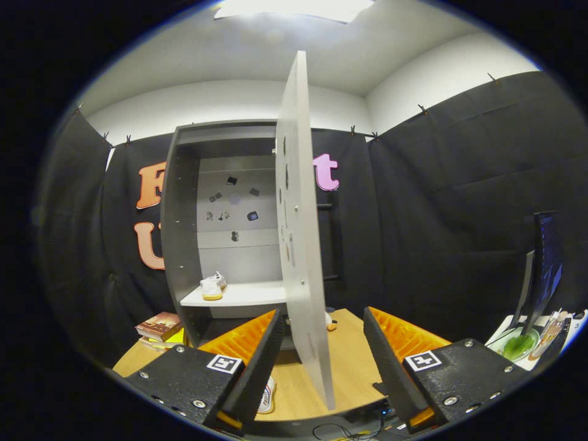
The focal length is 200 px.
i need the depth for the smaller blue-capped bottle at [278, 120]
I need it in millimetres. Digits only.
Smaller blue-capped bottle not visible
At which pixel can you see a wooden tabletop, and how far away, in millimetres?
[349, 356], 539 mm
